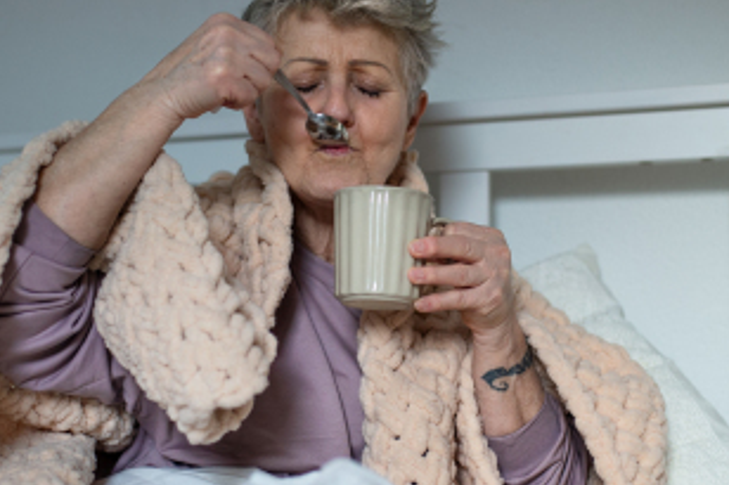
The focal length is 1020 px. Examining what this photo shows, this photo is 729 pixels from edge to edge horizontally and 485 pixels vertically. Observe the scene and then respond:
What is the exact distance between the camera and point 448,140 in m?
1.48

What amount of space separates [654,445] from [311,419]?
14.0 inches

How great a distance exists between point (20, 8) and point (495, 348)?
3.86 feet

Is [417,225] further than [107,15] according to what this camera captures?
No

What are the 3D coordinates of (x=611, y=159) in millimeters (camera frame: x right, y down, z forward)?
(337, -113, 1394)

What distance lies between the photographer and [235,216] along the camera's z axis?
1085 millimetres

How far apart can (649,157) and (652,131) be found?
0.04 metres

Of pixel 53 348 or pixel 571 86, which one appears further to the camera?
pixel 571 86

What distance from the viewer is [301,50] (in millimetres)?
1113

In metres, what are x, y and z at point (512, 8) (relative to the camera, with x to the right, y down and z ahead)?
(0.23, -0.36, 1.58)

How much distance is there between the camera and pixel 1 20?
181 centimetres

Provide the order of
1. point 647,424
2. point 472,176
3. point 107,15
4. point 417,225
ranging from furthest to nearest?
point 107,15 → point 472,176 → point 647,424 → point 417,225

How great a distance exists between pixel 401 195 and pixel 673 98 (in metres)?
0.63

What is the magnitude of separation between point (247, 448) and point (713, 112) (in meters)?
0.76

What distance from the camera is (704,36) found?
1489 mm

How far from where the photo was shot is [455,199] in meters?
1.48

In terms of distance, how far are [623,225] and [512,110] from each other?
9.8 inches

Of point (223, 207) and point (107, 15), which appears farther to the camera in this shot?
point (107, 15)

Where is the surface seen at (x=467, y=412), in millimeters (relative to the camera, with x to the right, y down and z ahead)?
(106, 176, 1055)

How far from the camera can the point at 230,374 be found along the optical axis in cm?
83

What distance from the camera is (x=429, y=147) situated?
4.87 ft

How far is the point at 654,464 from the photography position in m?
1.04

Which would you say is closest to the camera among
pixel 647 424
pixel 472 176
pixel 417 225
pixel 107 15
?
pixel 417 225
